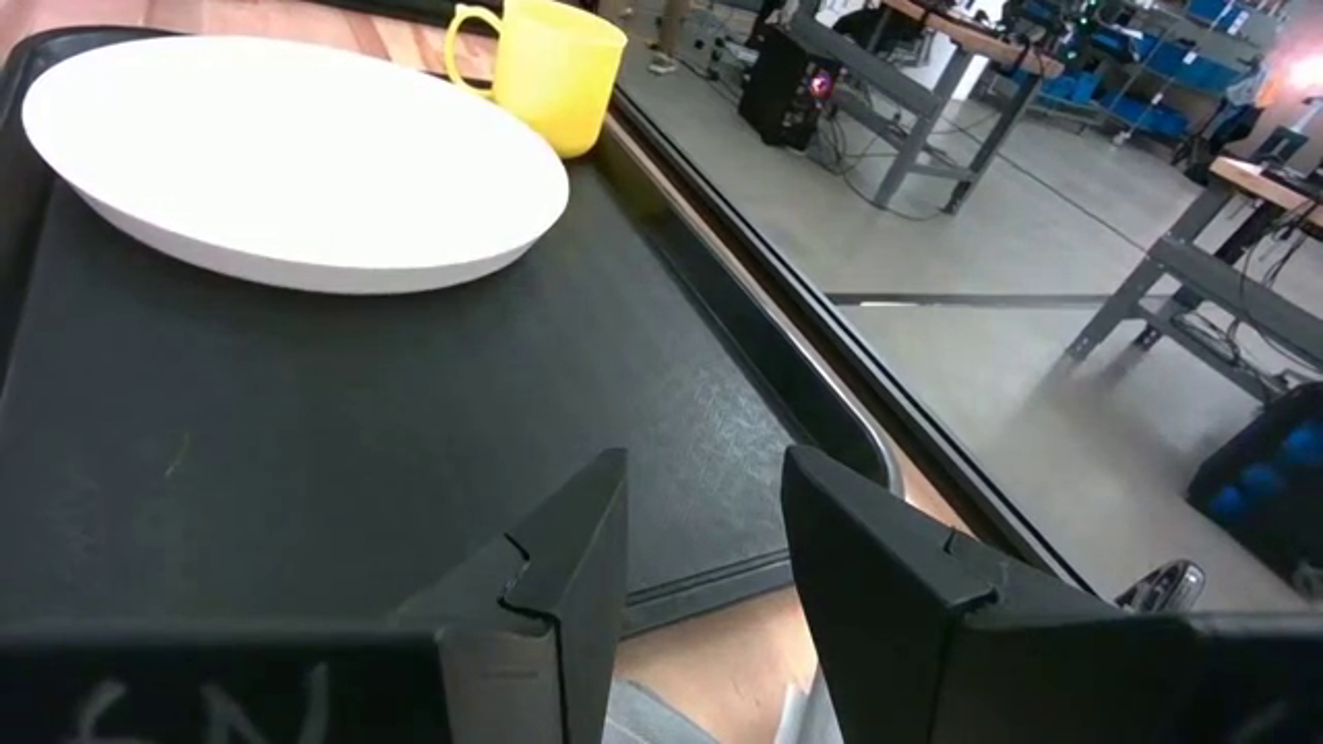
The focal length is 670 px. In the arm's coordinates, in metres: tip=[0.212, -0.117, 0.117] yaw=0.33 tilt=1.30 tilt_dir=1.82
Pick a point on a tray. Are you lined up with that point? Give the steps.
Tray: pixel (414, 432)
Spot straight below the gripper: below the image
Error right in the image ~ -0.075 m
Error up in the image ~ 0.123 m
Image right, in the arm's axes = (cos(yaw), sin(yaw)) = (cos(0.33), sin(0.33)) = (0.946, 0.324)
Image up, in the arm's axes = (-sin(yaw), cos(yaw)) = (-0.324, 0.946)
Move = error right * image right + error up * image up = -0.075 * (0.946, 0.324) + 0.123 * (-0.324, 0.946) = (-0.111, 0.092) m
Goal = tip + move = (0.212, -0.117) + (-0.111, 0.092) = (0.101, -0.025) m
Length of the move = sqrt((-0.111)**2 + 0.092**2) = 0.144 m
Lined up (within 0.02 m)? 0.144 >= 0.02, so no
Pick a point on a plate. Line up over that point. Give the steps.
Plate: pixel (290, 135)
Spot straight below the gripper: below the image
Error right in the image ~ -0.208 m
Error up in the image ~ 0.326 m
Image right, in the arm's axes = (cos(yaw), sin(yaw)) = (cos(0.33), sin(0.33)) = (0.946, 0.324)
Image up, in the arm's axes = (-sin(yaw), cos(yaw)) = (-0.324, 0.946)
Move = error right * image right + error up * image up = -0.208 * (0.946, 0.324) + 0.326 * (-0.324, 0.946) = (-0.302, 0.241) m
Goal = tip + move = (0.212, -0.117) + (-0.302, 0.241) = (-0.090, 0.124) m
Length of the move = sqrt((-0.302)**2 + 0.241**2) = 0.386 m
Lined up to begin with (within 0.02 m)? 0.386 >= 0.02, so no
